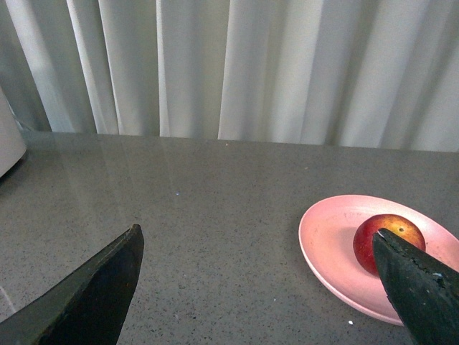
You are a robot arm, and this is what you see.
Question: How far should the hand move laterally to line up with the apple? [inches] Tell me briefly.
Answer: Maybe 7.9 inches right.

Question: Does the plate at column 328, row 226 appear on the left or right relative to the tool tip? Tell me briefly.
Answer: It's right for the plate.

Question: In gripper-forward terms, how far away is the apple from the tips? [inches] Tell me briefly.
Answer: Still 8.0 inches.

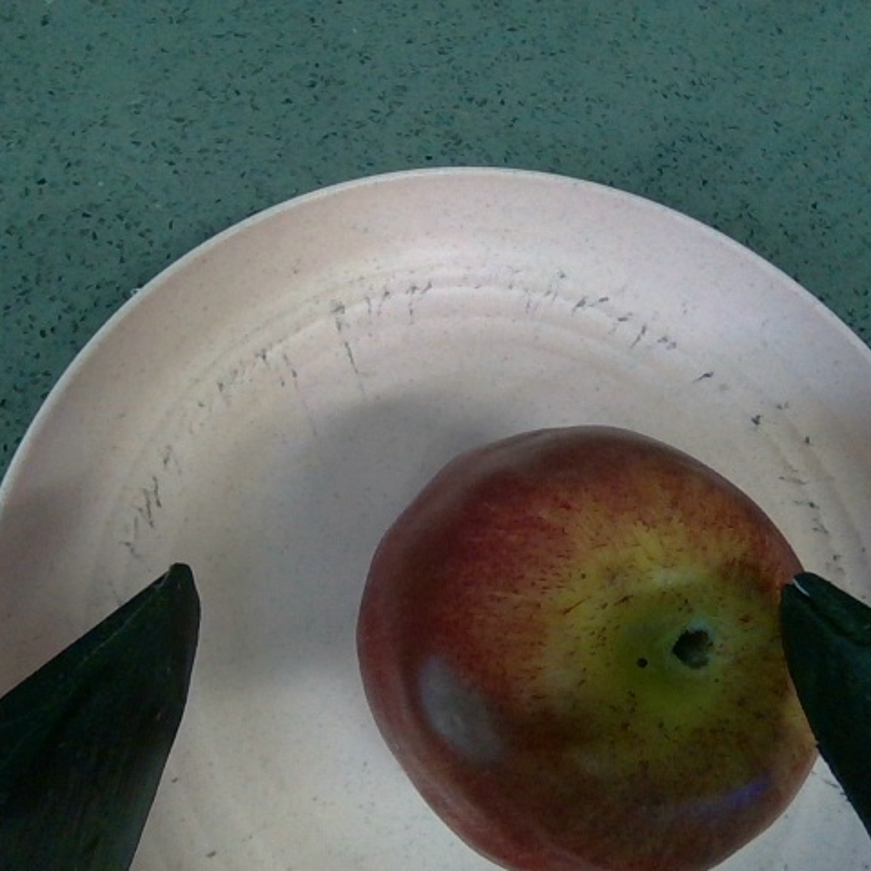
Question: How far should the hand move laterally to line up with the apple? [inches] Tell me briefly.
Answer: Maybe 0.5 inches right.

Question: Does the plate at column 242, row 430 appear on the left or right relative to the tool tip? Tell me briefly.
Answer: It's left for the plate.

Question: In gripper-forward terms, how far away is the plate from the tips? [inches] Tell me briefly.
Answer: Still 3.0 inches.

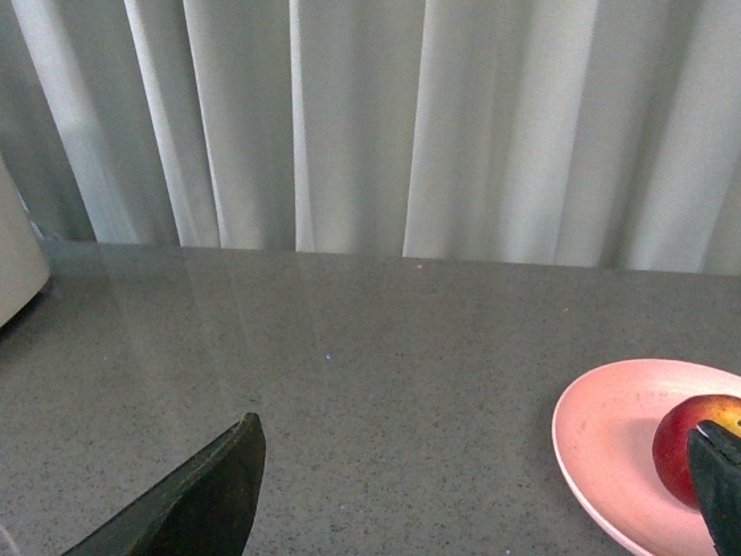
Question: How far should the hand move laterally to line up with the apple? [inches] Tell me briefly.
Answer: Maybe 7.9 inches right.

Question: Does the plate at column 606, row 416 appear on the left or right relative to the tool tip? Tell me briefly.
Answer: It's right for the plate.

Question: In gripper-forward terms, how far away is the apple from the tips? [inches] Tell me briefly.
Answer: Still 7.9 inches.

